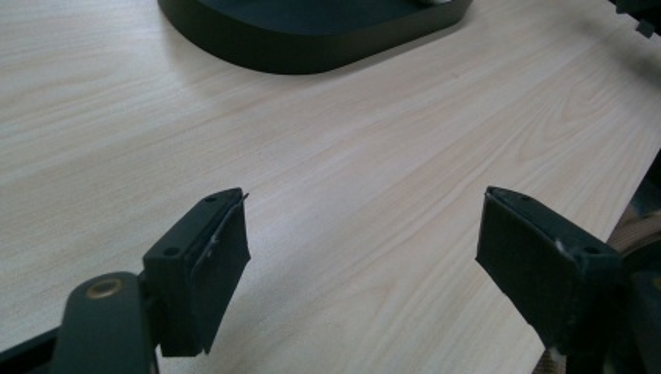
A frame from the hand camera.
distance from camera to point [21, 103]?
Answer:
6.0 in
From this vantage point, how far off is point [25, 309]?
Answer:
4.5 in
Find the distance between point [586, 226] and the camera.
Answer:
8.4 in
